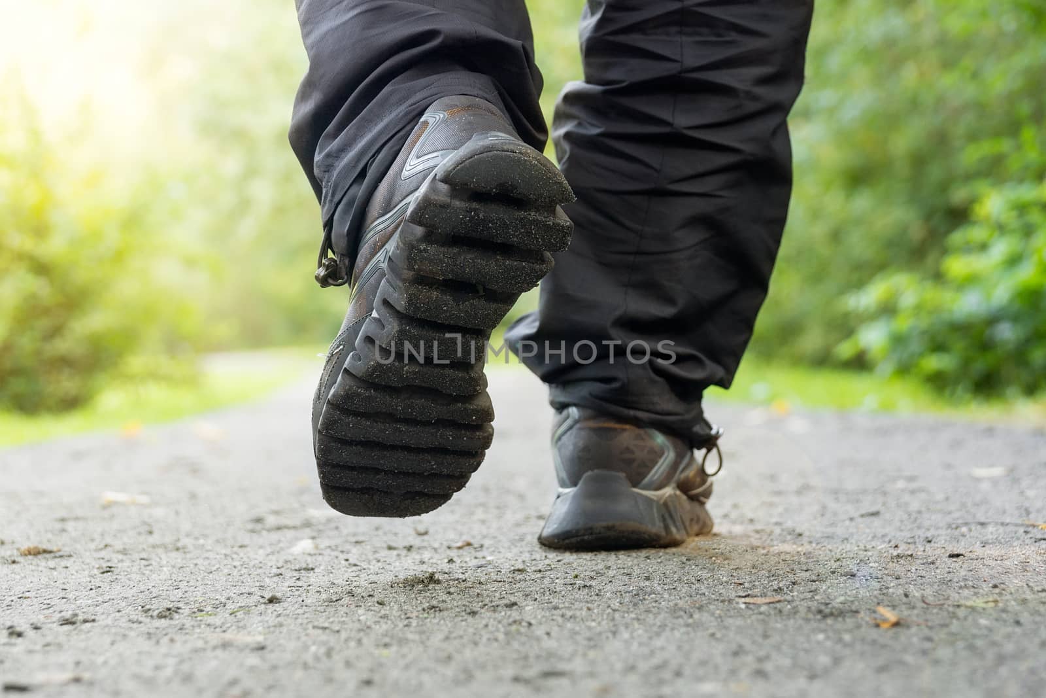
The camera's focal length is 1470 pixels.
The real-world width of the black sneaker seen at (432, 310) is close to 107 mm.
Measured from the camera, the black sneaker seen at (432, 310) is 846 mm away.
